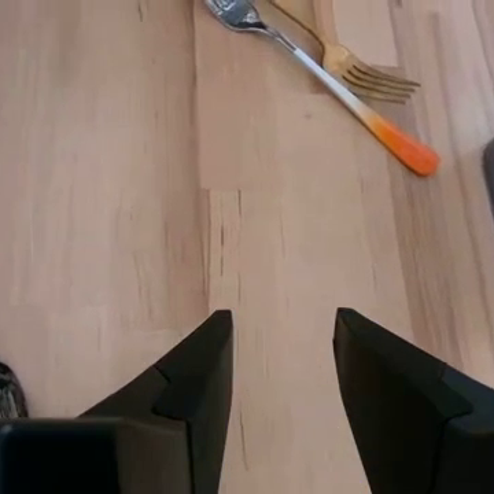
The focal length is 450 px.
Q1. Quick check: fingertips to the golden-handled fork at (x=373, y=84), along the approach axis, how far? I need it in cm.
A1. 20.4

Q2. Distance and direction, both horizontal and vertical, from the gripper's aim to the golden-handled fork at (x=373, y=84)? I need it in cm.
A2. right by 6.9, up by 5.5

